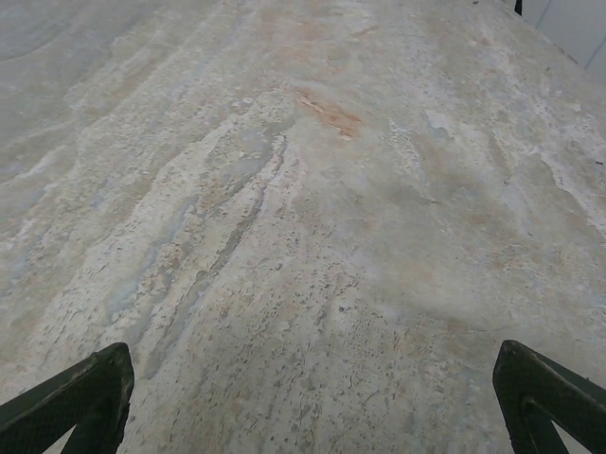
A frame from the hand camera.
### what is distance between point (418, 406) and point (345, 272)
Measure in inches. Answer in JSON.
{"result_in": 2.1}

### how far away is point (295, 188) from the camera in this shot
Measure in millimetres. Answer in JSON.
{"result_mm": 175}

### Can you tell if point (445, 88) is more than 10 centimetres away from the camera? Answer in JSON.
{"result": true}

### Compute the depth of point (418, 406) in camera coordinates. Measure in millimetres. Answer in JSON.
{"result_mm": 117}

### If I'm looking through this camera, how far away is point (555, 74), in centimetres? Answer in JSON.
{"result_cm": 24.1}

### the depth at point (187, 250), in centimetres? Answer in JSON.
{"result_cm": 15.3}

